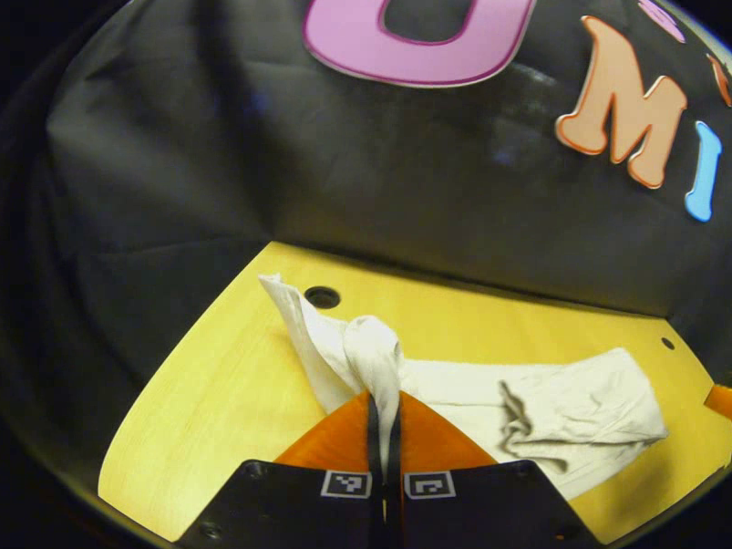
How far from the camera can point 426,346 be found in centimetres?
36.2

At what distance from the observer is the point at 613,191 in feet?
1.083

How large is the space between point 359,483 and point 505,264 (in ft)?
1.497

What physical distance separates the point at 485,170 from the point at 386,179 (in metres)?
0.137

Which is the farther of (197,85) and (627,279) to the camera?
(627,279)

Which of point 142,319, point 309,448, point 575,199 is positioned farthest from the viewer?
point 142,319

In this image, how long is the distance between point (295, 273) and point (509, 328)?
35.4 cm

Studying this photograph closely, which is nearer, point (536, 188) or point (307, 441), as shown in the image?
point (307, 441)

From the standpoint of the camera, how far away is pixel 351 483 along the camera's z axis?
63 millimetres

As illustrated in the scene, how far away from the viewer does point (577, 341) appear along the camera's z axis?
403 mm

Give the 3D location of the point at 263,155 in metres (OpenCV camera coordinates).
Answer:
(-0.150, -0.192, 0.370)

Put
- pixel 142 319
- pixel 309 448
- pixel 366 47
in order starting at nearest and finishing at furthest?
pixel 309 448
pixel 366 47
pixel 142 319

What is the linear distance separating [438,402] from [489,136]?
0.369 meters

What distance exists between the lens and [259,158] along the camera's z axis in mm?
373

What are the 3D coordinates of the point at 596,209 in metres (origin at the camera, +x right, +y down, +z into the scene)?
(0.376, -0.121, 0.358)

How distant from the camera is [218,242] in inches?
17.69

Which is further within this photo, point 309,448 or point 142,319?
point 142,319

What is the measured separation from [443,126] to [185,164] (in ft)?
1.251

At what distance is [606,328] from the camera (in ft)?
1.454

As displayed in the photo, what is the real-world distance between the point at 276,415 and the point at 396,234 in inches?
12.72

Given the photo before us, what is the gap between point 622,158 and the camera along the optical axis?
0.937ft

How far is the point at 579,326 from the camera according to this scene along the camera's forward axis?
44.3 cm

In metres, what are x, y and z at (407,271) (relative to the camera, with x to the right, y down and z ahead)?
(0.070, -0.006, 0.495)
